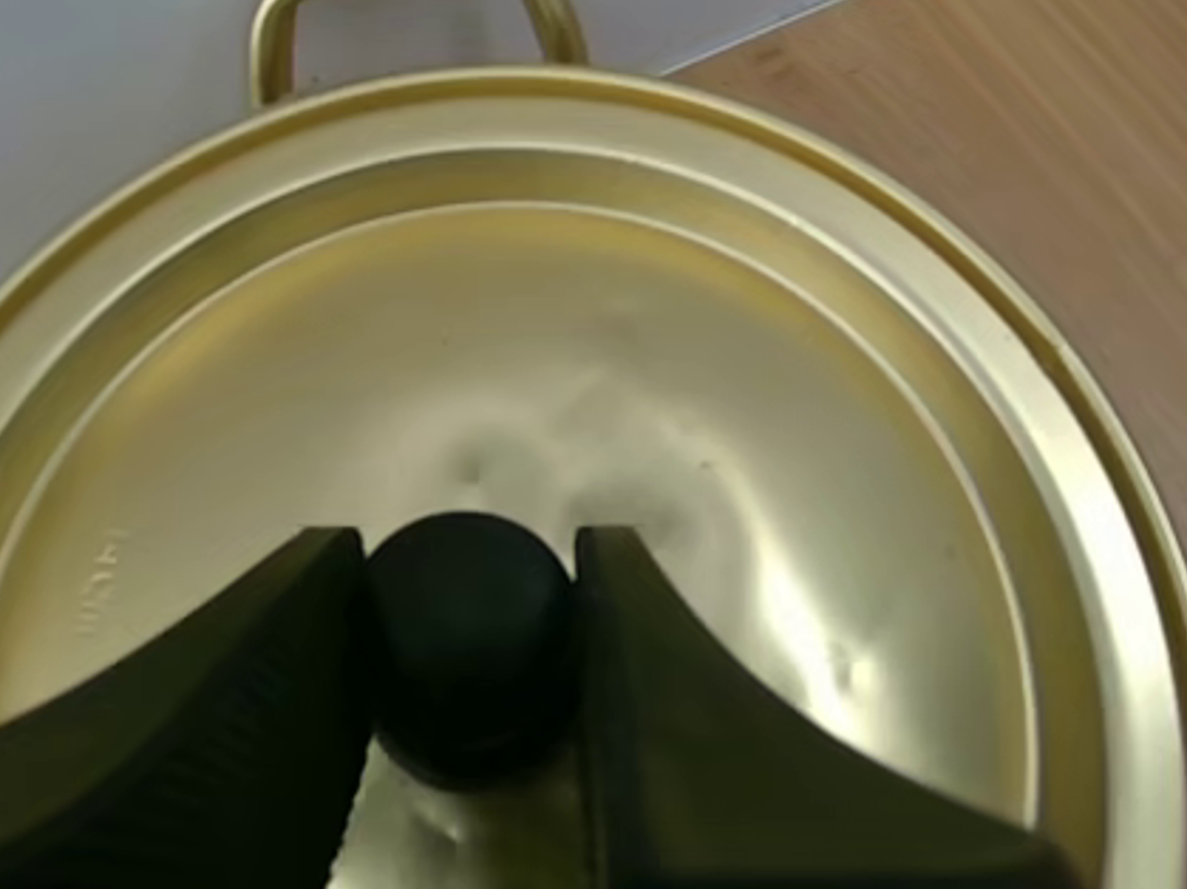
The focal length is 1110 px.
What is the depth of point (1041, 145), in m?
0.262
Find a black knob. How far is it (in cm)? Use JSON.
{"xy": [477, 644], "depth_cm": 11.5}
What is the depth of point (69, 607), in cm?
14.5
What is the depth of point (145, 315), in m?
0.153
